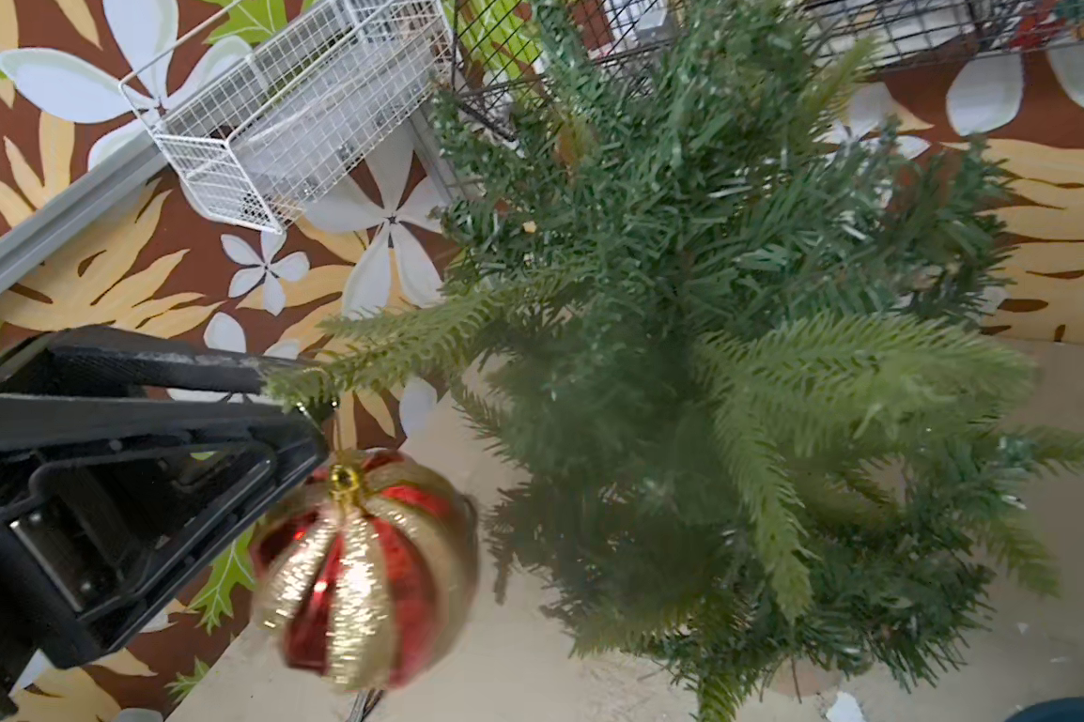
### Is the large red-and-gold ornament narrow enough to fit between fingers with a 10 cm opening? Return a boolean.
true

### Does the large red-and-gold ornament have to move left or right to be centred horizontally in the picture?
right

